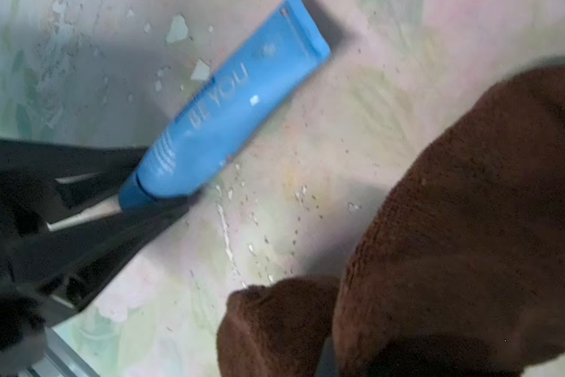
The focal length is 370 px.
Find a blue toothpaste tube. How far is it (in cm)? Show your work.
Position in the image: (283, 53)
Opposite edges: (199, 90), (248, 137)
Span in the image = sqrt((248 - 199)**2 + (137 - 90)**2) = 68 px
True span ~ 3.4 cm
Depth = focal length * true span / span in the image = 370 * 3.4 / 68 = 18.5 cm
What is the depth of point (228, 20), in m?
0.224
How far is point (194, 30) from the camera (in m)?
0.238
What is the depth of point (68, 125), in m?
0.310
